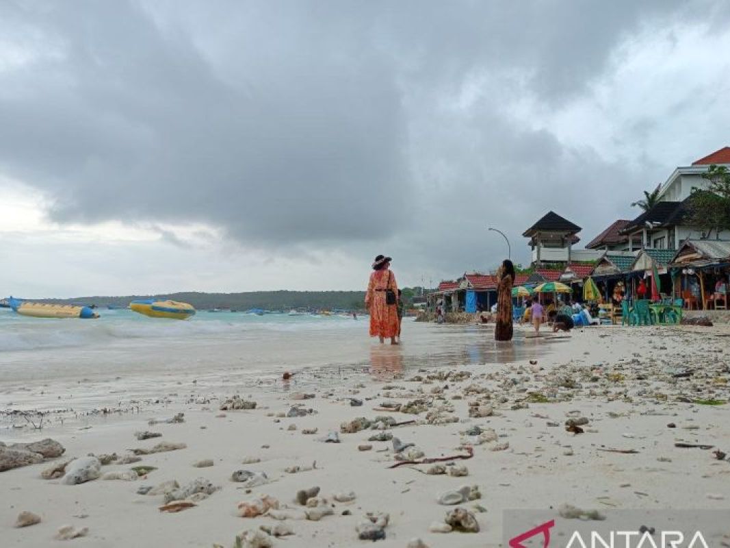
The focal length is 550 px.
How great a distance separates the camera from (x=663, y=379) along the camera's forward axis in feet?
19.9

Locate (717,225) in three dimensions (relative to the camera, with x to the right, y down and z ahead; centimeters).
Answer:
(2333, -319, 3568)

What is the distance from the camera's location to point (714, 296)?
23970 mm

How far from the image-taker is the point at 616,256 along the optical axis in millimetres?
34076

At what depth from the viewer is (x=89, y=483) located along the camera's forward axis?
9.27ft

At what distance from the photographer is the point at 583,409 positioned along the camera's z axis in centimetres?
437

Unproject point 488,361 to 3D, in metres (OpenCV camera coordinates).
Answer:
(2.25, 1.58, 9.86)

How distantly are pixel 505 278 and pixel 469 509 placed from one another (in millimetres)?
12258

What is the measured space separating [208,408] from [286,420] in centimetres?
116

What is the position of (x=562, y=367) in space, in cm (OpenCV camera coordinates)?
(293, 139, 807)

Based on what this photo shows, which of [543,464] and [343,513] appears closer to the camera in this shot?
[343,513]

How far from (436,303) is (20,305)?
50006 mm

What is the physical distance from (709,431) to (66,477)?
145 inches

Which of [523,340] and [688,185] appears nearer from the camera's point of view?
[523,340]

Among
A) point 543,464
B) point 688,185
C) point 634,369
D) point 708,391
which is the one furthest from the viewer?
point 688,185

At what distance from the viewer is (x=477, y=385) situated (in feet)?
20.4

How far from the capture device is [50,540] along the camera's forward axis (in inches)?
81.5

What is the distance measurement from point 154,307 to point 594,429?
169ft

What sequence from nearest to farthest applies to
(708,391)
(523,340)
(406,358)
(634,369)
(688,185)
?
(708,391) → (634,369) → (406,358) → (523,340) → (688,185)

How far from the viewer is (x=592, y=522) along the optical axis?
1.97 metres

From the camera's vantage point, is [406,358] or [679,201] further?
[679,201]

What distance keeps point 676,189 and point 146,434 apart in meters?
55.9

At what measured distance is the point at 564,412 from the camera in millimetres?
4230
